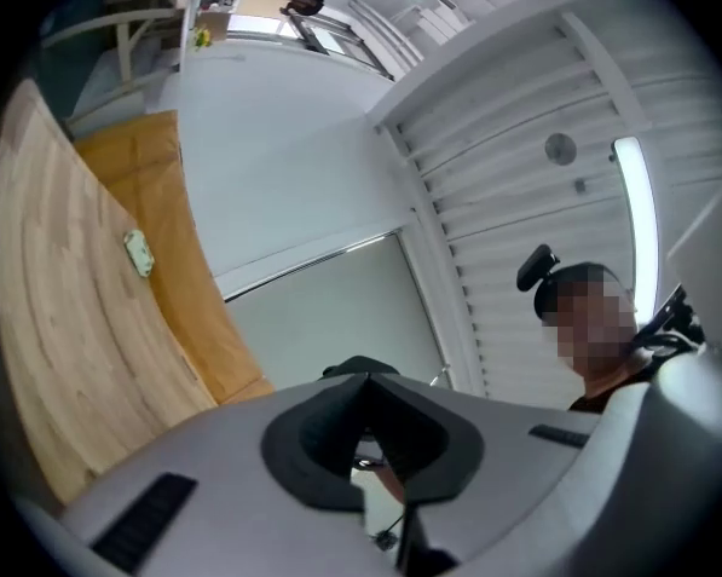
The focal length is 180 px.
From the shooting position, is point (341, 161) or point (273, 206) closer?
point (273, 206)

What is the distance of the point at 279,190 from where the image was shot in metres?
0.927

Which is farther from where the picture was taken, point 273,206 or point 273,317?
point 273,317

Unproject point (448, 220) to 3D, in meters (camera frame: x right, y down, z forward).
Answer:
(0.894, -0.699, 1.700)

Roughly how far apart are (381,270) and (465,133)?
4.819ft

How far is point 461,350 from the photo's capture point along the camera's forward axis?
193.7 centimetres

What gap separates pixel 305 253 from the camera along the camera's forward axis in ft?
3.281

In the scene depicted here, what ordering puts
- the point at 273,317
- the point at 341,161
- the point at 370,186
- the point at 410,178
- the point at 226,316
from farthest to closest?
the point at 410,178, the point at 370,186, the point at 341,161, the point at 273,317, the point at 226,316

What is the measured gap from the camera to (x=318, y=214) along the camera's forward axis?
1.070m

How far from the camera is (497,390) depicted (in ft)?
6.701

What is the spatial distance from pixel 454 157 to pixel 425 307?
1.550 meters

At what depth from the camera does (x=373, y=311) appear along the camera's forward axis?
148.2 cm

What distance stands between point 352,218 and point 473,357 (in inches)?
84.38

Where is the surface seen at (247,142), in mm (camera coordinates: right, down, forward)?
(-675, -861, 800)

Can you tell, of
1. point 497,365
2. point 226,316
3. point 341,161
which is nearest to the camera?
point 226,316

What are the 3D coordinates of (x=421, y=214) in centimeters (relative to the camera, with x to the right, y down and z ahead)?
(58.7, -72.0, 164.8)

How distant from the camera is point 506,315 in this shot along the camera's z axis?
162.5cm

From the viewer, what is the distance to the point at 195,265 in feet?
2.048

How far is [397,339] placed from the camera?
162.7cm

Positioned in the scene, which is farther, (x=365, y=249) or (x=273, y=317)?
(x=365, y=249)

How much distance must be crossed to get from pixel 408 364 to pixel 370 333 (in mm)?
604

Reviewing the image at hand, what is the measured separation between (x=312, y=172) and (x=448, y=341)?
2170mm

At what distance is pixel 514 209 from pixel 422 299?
1.247 metres
